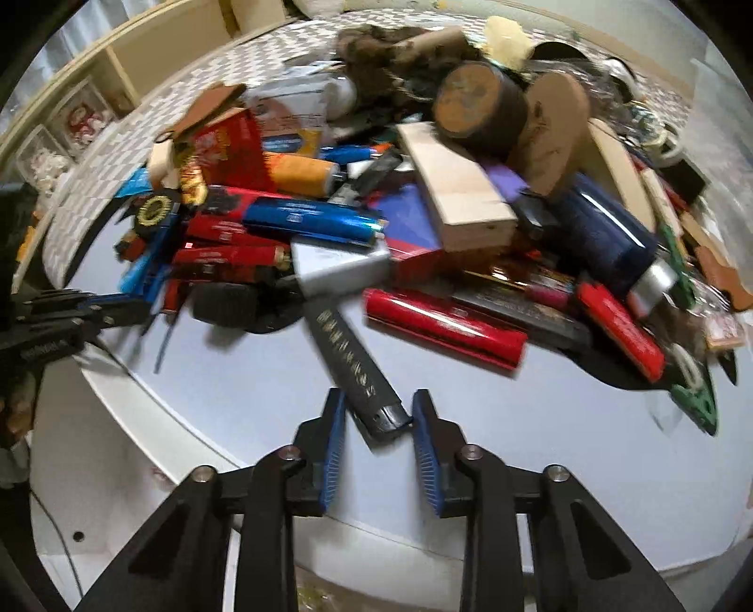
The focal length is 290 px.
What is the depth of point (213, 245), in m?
0.16
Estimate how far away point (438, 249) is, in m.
0.14
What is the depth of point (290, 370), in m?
0.14
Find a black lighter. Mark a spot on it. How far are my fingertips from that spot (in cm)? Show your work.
Where the fingertips would meet: pixel (381, 402), depth ≈ 12.9 cm
Black lighter: pixel (356, 365), depth ≈ 12.2 cm
Ahead = object depth - fingertip depth = 12.2 - 12.9 = -0.7 cm
Right of the fingertips ≈ -1.1 cm
Down from the fingertips ≈ -1.8 cm
Straight-line distance = sqrt(ahead^2 + right^2 + down^2) = sqrt((-0.7)^2 + (-1.1)^2 + (-1.8)^2) = 2.2 cm
